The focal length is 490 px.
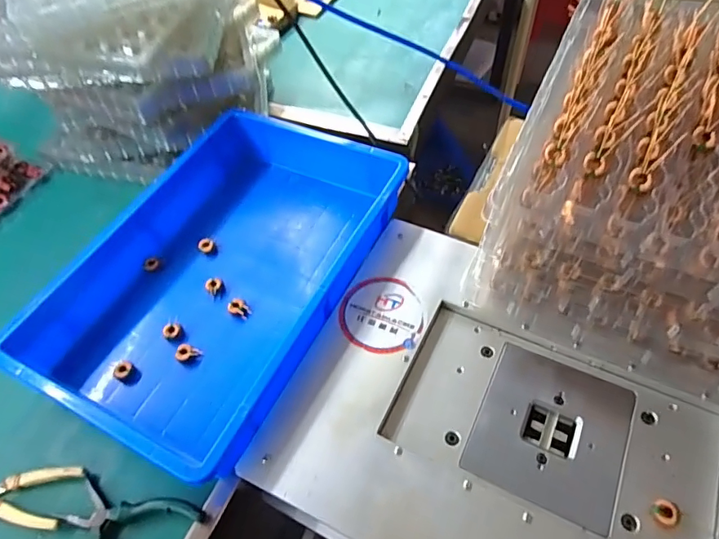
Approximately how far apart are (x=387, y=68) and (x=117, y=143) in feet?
1.592

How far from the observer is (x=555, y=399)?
497mm

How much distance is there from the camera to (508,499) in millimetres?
430

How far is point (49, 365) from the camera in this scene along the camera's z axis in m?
0.567

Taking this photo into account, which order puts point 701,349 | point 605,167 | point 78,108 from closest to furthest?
point 605,167
point 701,349
point 78,108

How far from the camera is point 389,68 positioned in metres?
0.913

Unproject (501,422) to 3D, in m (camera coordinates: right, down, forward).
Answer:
(0.142, 0.153, 0.485)

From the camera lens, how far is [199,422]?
0.530 m

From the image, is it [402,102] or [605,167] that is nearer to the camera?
[605,167]

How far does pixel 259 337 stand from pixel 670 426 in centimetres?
44.5

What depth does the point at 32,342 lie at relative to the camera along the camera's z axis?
54.3 cm

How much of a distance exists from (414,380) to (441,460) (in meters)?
0.085

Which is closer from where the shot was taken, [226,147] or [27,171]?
[226,147]

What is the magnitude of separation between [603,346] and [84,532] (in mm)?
540

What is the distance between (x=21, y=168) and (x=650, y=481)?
92.7 cm

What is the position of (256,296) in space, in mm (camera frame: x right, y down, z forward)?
(-130, 34, 626)

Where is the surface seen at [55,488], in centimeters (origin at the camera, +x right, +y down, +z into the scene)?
(-30.5, 22.0, 49.9)

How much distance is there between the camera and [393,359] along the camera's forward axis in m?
0.515

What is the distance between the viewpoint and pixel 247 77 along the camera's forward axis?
0.721m

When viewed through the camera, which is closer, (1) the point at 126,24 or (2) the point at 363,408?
(2) the point at 363,408

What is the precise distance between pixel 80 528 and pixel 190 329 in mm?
221

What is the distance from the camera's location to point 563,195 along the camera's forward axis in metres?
0.432

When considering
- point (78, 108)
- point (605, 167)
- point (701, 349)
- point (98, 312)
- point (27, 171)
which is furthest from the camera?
point (27, 171)
